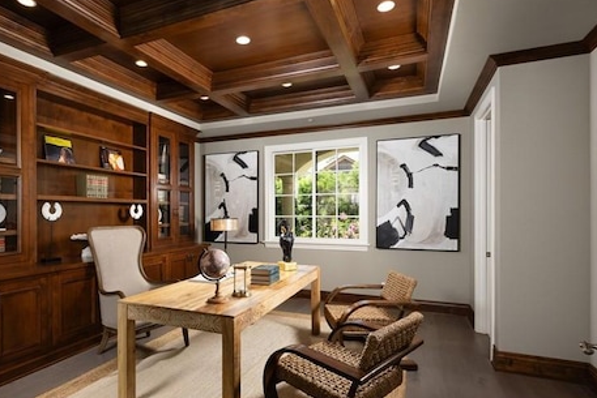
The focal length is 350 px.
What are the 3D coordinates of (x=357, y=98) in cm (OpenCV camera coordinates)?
(64, -114, 419)

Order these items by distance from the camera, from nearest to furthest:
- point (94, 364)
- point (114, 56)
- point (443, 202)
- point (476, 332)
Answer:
1. point (94, 364)
2. point (114, 56)
3. point (476, 332)
4. point (443, 202)

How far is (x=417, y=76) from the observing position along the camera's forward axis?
13.0ft

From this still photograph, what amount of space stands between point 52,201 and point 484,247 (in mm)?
4311

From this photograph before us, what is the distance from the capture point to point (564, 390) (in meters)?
2.62

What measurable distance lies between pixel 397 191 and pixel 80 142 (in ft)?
12.4

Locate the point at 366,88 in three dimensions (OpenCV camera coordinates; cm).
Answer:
(69, -116, 388)

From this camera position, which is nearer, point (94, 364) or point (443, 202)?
point (94, 364)

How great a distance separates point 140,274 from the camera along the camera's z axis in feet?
10.9

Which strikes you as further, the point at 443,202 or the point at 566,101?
the point at 443,202

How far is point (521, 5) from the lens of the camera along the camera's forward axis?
2.33 metres

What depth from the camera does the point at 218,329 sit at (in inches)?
75.9

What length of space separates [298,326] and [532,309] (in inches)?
82.6

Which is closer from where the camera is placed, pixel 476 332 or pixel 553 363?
pixel 553 363

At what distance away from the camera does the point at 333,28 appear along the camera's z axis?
103 inches

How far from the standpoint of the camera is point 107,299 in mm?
2850

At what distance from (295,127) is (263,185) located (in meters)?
0.99

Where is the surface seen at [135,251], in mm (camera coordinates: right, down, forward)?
(-1649, 527, 3381)

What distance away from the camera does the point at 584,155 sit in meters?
2.81

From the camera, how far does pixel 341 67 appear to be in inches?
131

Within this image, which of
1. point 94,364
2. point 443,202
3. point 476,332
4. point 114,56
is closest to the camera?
point 94,364

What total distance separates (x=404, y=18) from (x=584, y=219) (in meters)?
2.00

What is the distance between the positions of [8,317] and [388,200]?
13.6ft
